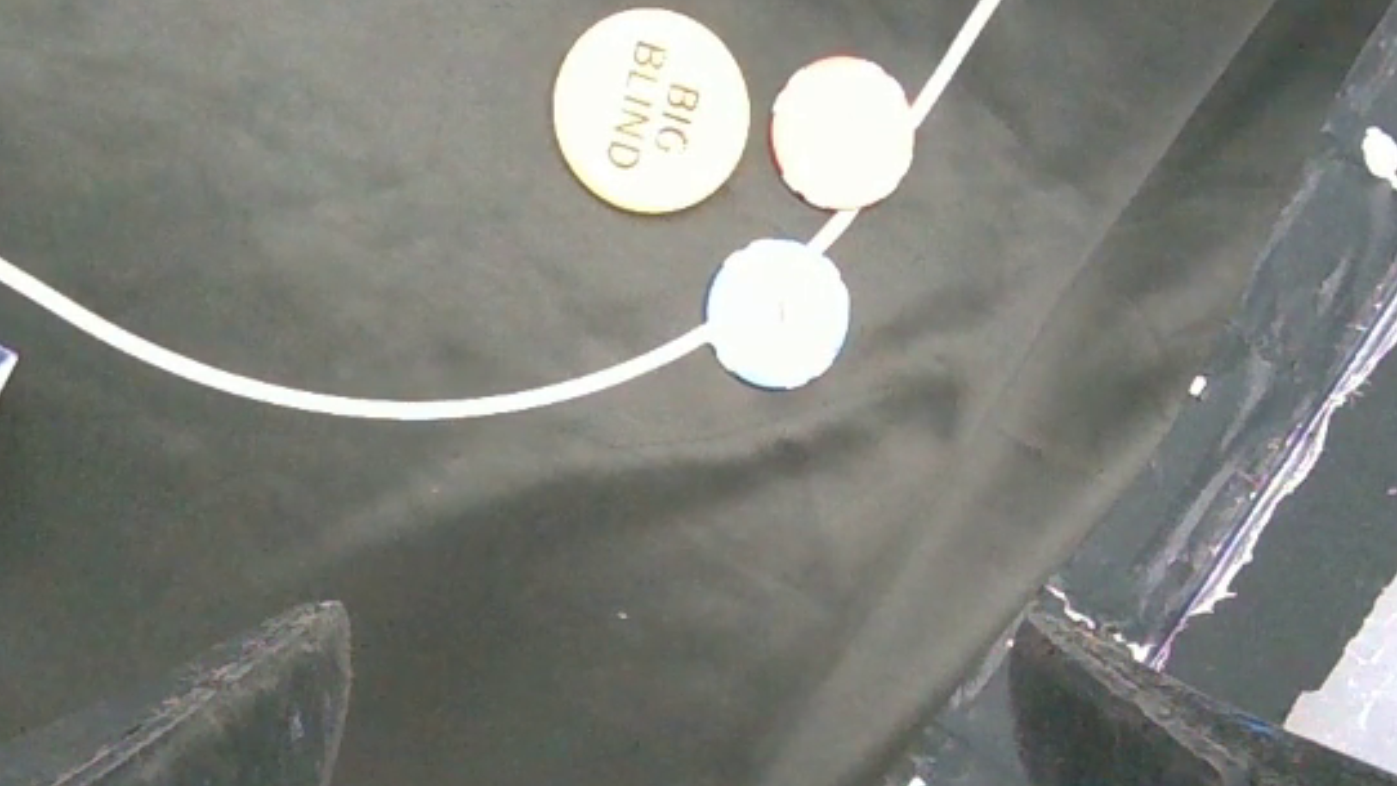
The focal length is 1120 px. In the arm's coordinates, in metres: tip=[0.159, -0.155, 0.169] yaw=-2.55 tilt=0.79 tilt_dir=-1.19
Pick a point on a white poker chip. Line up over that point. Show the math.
White poker chip: pixel (844, 122)
Spot straight below the gripper: (560, 502)
Offset right in the image ≈ 0.076 m
Offset up in the image ≈ 0.102 m
Image right, in the arm's axes = (cos(yaw), sin(yaw)) = (cos(-2.55), sin(-2.55)) = (-0.830, -0.558)
Image up, in the arm's axes = (-sin(yaw), cos(yaw)) = (0.558, -0.830)
Move = offset right * image right + offset up * image up = 0.076 * (-0.830, -0.558) + 0.102 * (0.558, -0.830) = (-0.006, -0.127) m
Target = tip + move = (0.159, -0.155) + (-0.006, -0.127) = (0.153, -0.282) m
Length of the move = sqrt((-0.006)^2 + (-0.127)^2) = 0.127 m
Lined up to begin with (within 0.02 m)? 0.127 >= 0.02, so no
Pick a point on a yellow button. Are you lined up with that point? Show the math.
Yellow button: pixel (645, 91)
Spot straight below the gripper: (560, 502)
Offset right in the image ≈ 0.022 m
Offset up in the image ≈ 0.107 m
Image right, in the arm's axes = (cos(yaw), sin(yaw)) = (cos(-2.55), sin(-2.55)) = (-0.830, -0.558)
Image up, in the arm's axes = (-sin(yaw), cos(yaw)) = (0.558, -0.830)
Move = offset right * image right + offset up * image up = 0.022 * (-0.830, -0.558) + 0.107 * (0.558, -0.830) = (0.041, -0.101) m
Target = tip + move = (0.159, -0.155) + (0.041, -0.101) = (0.200, -0.256) m
Length of the move = sqrt(0.041^2 + (-0.101)^2) = 0.109 m
Lined up (within 0.02 m)? 0.109 >= 0.02, so no
